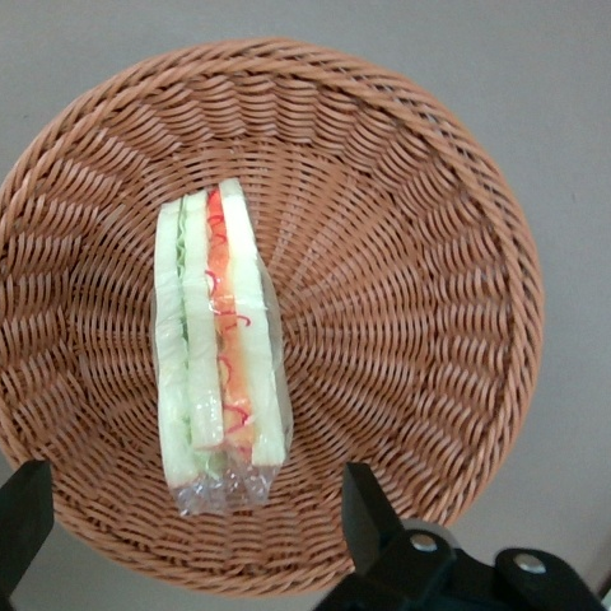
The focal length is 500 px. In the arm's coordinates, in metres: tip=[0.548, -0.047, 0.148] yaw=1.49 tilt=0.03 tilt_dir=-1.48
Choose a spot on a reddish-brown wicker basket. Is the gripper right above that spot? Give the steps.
Reddish-brown wicker basket: pixel (396, 247)
Going straight down, the gripper lands at: (206, 444)
Offset right in the image ≈ 0.099 m
Offset up in the image ≈ 0.067 m
Image right, in the arm's axes = (cos(yaw), sin(yaw)) = (cos(1.49), sin(1.49)) = (0.081, 0.997)
Image up, in the arm's axes = (-sin(yaw), cos(yaw)) = (-0.997, 0.081)
Move = offset right · image right + offset up · image up = 0.099 · (0.081, 0.997) + 0.067 · (-0.997, 0.081) = (-0.059, 0.104) m
Goal = tip + move = (0.548, -0.047) + (-0.059, 0.104) = (0.489, 0.057) m
Length of the move = √((-0.059)² + 0.104²) = 0.120 m
Lined up (within 0.02 m)? 0.120 ≥ 0.02, so no
